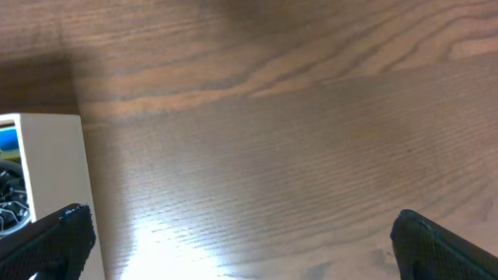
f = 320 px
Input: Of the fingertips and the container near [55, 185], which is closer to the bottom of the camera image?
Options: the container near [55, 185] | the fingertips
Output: the fingertips
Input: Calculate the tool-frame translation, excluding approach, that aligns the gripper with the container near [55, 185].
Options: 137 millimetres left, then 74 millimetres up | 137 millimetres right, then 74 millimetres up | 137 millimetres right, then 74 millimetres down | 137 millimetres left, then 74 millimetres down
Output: 137 millimetres left, then 74 millimetres down
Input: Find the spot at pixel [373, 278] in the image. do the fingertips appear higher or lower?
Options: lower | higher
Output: higher
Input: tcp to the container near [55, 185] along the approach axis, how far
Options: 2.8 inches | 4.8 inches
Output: 4.8 inches
